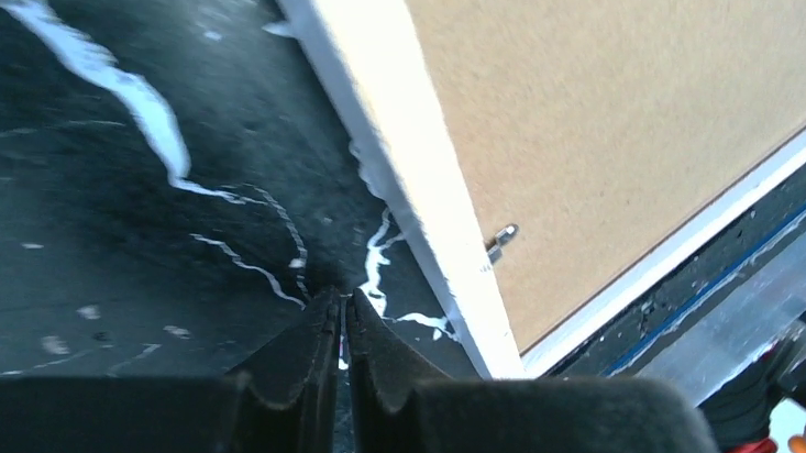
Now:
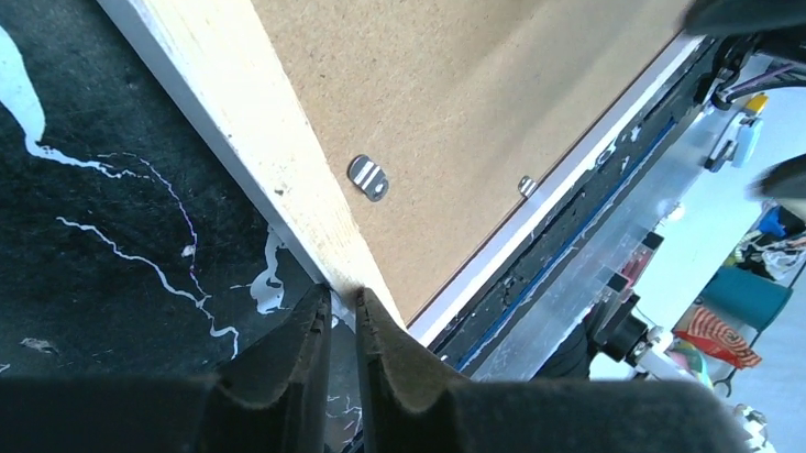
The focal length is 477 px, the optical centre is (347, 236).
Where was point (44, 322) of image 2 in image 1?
[183, 314]
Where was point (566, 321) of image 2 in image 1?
[735, 357]
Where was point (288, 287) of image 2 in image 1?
[390, 299]
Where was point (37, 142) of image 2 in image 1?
[182, 178]
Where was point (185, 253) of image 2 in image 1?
[292, 265]
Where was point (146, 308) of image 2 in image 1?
[261, 309]
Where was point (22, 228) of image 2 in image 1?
[168, 242]
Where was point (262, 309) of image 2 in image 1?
hidden
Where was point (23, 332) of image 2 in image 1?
[168, 321]
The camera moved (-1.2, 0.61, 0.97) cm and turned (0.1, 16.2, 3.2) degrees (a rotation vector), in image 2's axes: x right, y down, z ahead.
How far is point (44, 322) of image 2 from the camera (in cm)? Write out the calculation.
In image 1: (183, 314)
Lens distortion: small
Without the rotation = (183, 314) rotated by (-0.1, -16.2, -3.2) degrees = (17, 342)
Parallax in x = 17 - 44 = -27 px
Pixels from centre = 17 - 347 = -330 px
Depth = (focal length * move right - pixels from centre * move ahead) / parallax = (477 * (-1.2) - (-330) * 0.97) / (-27) = (-572.4 - (-320.1)) / (-27) = -252.3 / (-27) = 9.3 cm
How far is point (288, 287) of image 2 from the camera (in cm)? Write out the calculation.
In image 1: (390, 299)
Lens distortion: small
Without the rotation = (390, 299) rotated by (-0.1, -16.2, -3.2) degrees = (257, 302)
Parallax in x = 257 - 288 = -31 px
Pixels from centre = 257 - 347 = -90 px
Depth = (focal length * move right - pixels from centre * move ahead) / parallax = (477 * (-1.2) - (-90) * 0.97) / (-31) = (-572.4 - (-87.3)) / (-31) = -485.1 / (-31) = 15.6 cm
